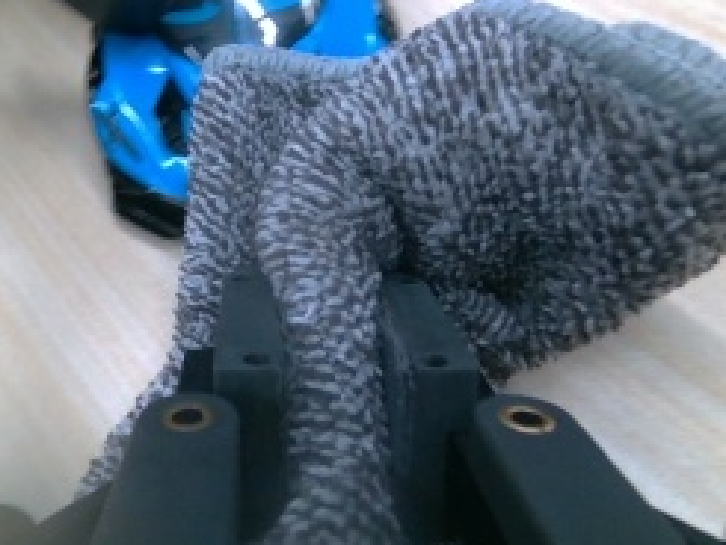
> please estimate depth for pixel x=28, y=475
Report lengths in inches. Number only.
4.6
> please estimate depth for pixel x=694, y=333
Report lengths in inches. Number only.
5.2
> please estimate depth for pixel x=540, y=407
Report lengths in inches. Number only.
2.9
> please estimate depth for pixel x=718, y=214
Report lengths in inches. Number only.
3.2
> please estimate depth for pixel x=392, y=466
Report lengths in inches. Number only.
3.0
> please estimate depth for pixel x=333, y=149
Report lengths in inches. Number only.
3.5
